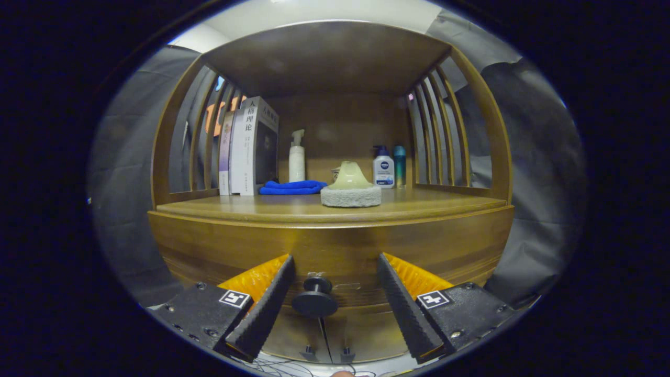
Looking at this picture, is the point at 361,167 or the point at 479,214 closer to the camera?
the point at 479,214

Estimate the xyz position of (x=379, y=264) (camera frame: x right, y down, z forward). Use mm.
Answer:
(36, 75, 136)

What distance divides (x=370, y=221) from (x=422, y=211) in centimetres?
5.4

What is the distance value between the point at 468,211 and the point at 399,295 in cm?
14.3

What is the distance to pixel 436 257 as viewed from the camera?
14.5 cm

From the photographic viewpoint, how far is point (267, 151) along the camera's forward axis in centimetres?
40.5

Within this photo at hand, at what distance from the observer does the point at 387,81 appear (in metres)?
0.385

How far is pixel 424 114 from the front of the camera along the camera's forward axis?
1.231ft

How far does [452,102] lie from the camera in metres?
0.240

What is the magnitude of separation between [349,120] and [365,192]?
1.286ft

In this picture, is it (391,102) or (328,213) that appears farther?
(391,102)

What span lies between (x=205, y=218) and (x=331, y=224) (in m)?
0.149

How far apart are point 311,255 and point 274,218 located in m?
0.053

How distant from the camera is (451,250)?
145 mm

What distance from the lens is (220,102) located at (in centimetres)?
27.2

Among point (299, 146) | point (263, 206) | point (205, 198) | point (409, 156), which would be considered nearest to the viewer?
point (263, 206)

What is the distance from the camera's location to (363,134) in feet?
1.602

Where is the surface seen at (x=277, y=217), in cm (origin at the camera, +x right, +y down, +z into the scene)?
(-5.9, 2.9, 15.1)

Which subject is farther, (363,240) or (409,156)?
(409,156)

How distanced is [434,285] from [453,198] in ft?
0.626

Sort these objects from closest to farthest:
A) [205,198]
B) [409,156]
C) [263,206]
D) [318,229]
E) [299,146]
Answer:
1. [318,229]
2. [263,206]
3. [205,198]
4. [299,146]
5. [409,156]

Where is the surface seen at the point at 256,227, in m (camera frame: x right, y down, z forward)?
(-0.076, 0.038, 0.139)

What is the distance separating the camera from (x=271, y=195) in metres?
0.326
